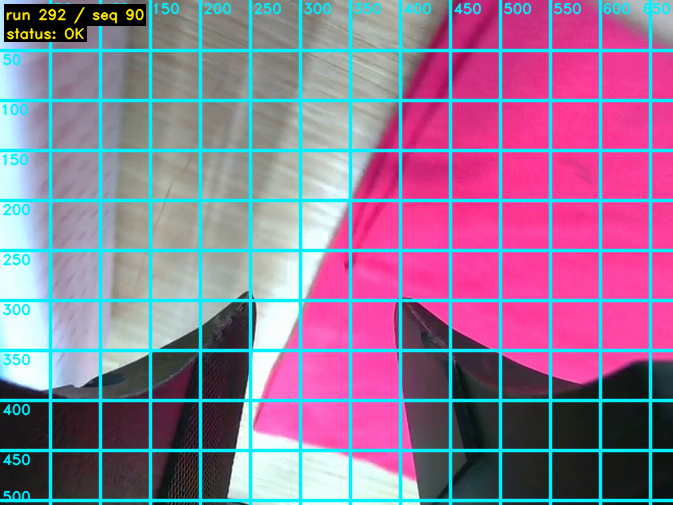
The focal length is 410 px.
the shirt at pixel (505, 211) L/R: right
